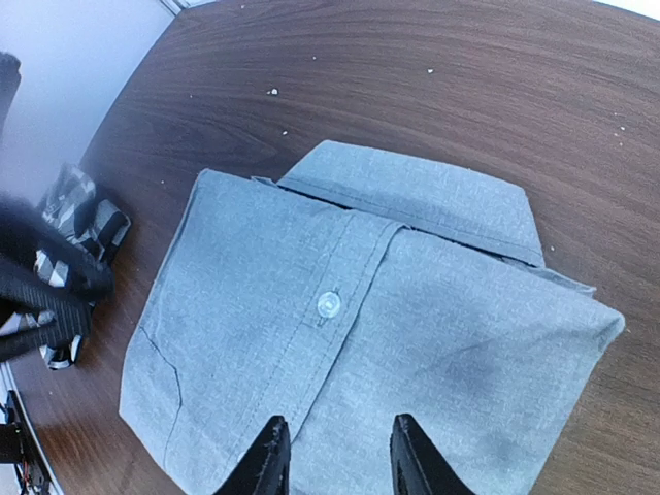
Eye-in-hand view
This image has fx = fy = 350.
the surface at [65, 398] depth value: 30 centimetres.
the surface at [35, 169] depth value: 40 centimetres.
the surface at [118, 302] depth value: 29 centimetres.
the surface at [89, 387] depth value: 28 centimetres.
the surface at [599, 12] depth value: 19 centimetres.
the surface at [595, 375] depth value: 14 centimetres.
